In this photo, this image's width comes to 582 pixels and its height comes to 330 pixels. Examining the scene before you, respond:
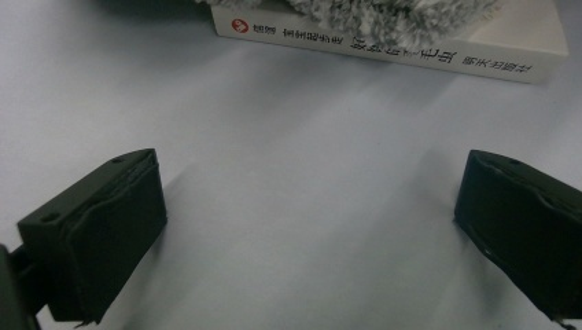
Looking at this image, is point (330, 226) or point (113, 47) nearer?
point (330, 226)

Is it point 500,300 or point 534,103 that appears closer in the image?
point 500,300

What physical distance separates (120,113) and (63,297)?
2.93 inches

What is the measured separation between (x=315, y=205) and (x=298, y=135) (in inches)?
1.05

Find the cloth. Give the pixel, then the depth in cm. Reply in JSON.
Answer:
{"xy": [357, 15], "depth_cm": 10.9}

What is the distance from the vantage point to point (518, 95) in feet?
0.388

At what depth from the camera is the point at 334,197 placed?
10.0 cm

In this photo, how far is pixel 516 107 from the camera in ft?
0.380

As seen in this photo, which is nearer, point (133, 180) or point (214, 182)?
point (133, 180)

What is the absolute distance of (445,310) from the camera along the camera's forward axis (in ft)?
0.286

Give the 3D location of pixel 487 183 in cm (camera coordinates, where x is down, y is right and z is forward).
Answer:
(0.4, 4.7, 7.0)

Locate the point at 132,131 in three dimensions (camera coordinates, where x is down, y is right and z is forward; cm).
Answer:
(-1.2, -5.7, 10.7)

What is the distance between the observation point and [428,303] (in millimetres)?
88

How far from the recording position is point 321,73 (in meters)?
0.119

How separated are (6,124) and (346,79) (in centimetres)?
12.7

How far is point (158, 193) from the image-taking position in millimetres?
81

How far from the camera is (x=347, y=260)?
92mm
